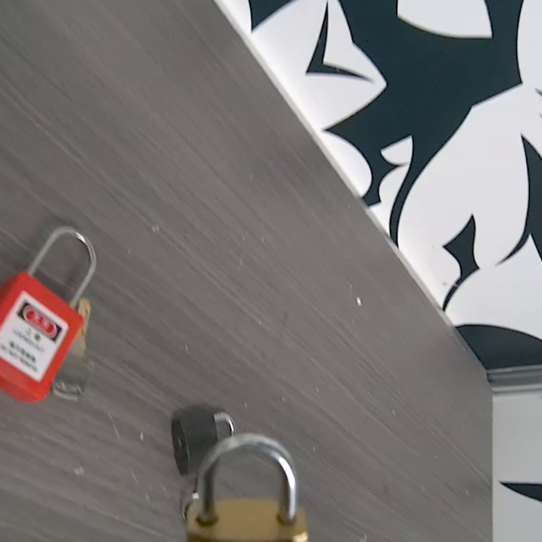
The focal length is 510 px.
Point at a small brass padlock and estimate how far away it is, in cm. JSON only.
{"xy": [245, 534], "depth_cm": 8.7}
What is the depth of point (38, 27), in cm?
29.6
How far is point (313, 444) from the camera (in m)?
0.428
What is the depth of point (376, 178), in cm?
59.3
